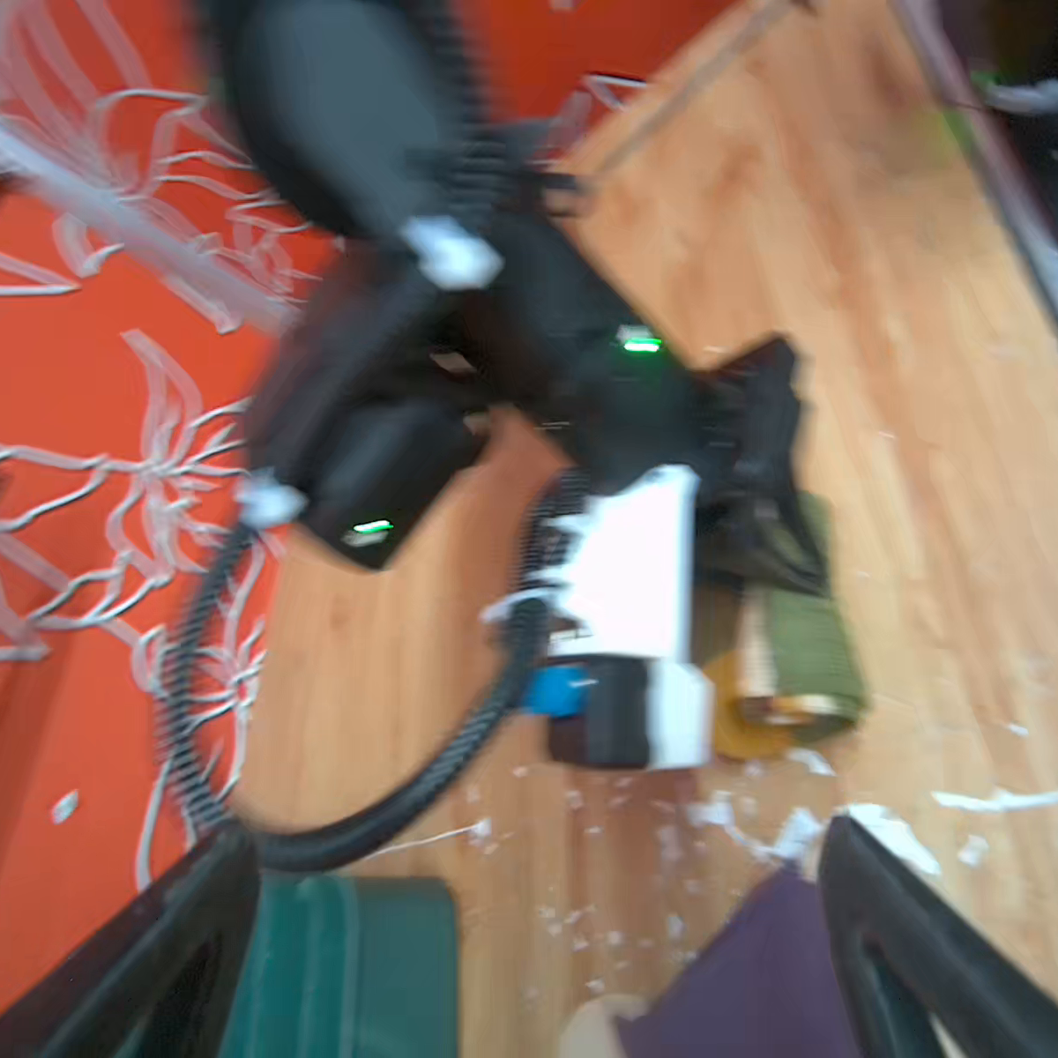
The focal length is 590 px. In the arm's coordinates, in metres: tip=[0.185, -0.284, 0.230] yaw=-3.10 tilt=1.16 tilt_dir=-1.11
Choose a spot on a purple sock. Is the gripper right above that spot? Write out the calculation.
Purple sock: pixel (763, 962)
Where the gripper would land: (902, 864)
Error right in the image ≈ -0.057 m
Error up in the image ≈ -0.032 m
Image right, in the arm's axes = (cos(yaw), sin(yaw)) = (cos(-3.10), sin(-3.10)) = (-0.999, -0.042)
Image up, in the arm's axes = (-sin(yaw), cos(yaw)) = (0.042, -0.999)
Move = error right × image right + error up × image up = -0.057 × (-0.999, -0.042) + (-0.032) × (0.042, -0.999) = (0.056, 0.034) m
Goal = tip + move = (0.185, -0.284) + (0.056, 0.034) = (0.241, -0.250) m
Length of the move = √(0.056² + 0.034²) = 0.066 m
Lined up (within 0.02 m)? 0.066 ≥ 0.02, so no
